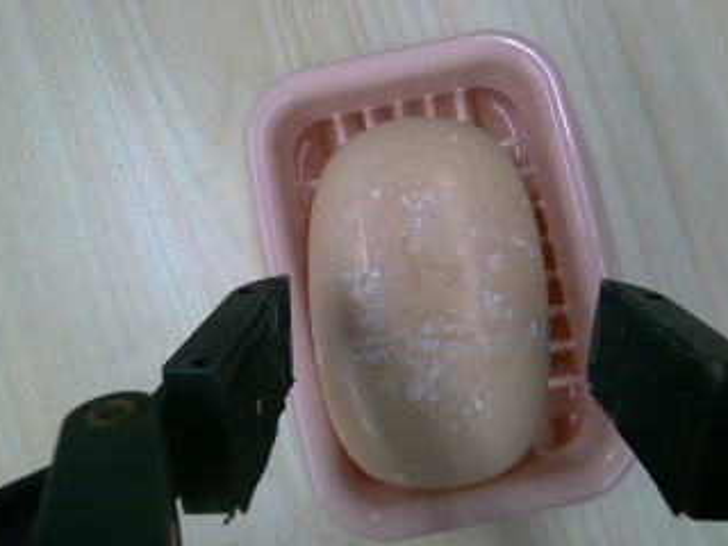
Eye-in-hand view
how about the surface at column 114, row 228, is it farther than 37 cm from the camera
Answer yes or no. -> no
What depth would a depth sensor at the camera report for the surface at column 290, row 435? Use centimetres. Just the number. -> 15.8
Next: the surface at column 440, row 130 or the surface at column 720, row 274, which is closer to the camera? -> surface at column 440, row 130
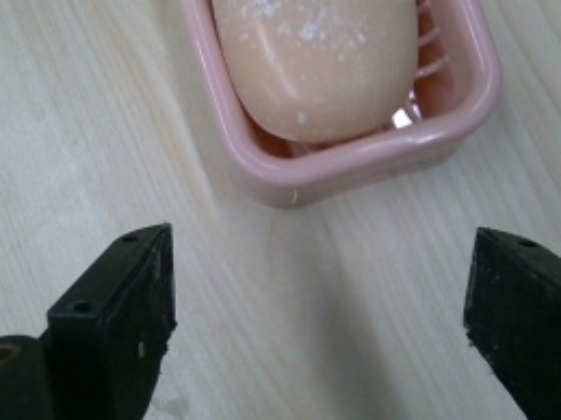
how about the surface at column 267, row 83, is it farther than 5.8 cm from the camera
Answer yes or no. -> yes
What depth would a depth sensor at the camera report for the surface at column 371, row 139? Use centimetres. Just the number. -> 13.7
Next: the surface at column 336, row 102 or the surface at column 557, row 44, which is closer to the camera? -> surface at column 336, row 102
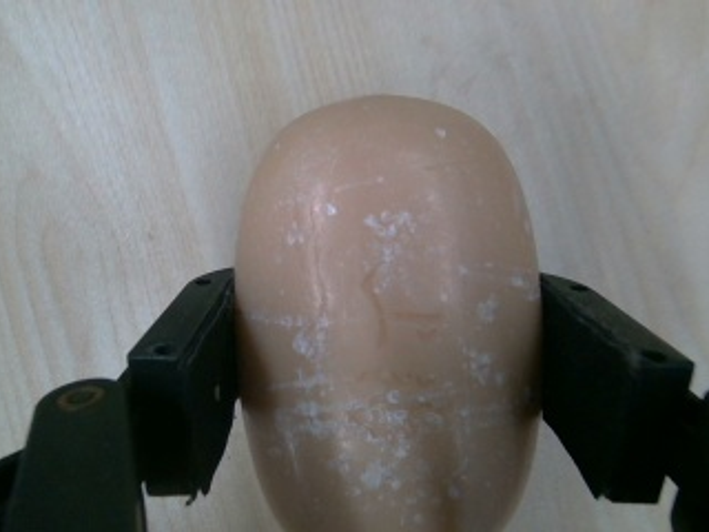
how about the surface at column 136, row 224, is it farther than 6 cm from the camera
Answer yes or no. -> yes
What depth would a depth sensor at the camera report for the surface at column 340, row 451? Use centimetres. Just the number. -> 7.2
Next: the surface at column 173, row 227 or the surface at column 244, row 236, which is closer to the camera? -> surface at column 244, row 236
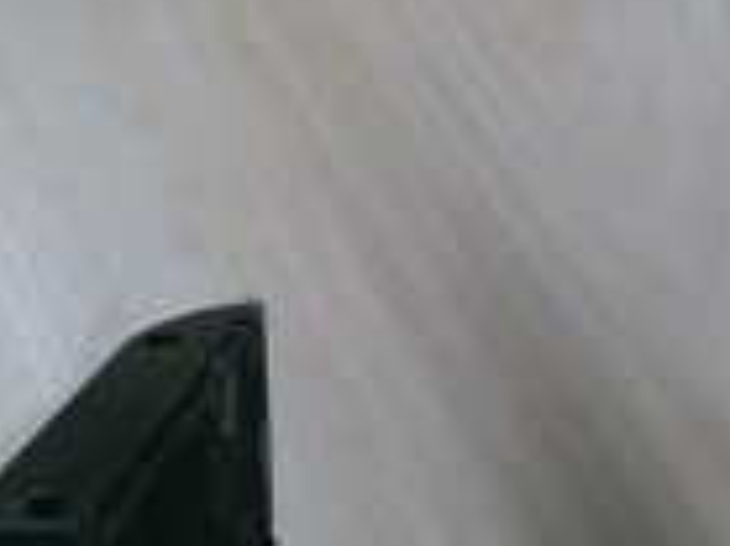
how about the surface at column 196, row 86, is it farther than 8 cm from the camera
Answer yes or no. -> yes
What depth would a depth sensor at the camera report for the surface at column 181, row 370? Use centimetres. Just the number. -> 8.5
